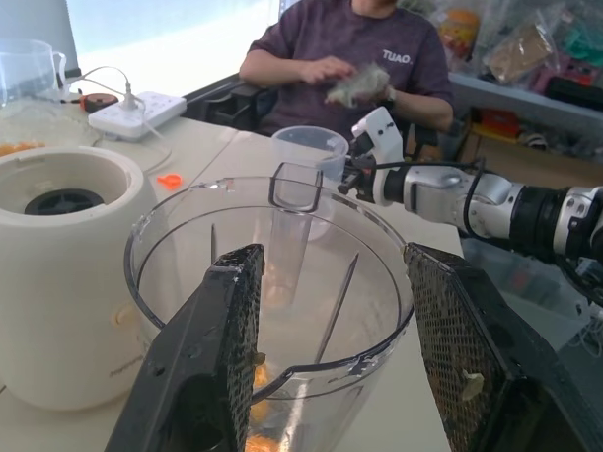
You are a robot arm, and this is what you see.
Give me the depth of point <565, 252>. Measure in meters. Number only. 0.345
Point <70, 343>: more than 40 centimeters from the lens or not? no
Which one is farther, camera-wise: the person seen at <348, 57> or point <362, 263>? person seen at <348, 57>
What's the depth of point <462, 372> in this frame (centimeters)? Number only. 6.9
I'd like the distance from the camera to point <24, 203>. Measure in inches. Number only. 9.9
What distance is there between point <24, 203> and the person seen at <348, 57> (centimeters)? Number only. 94.1
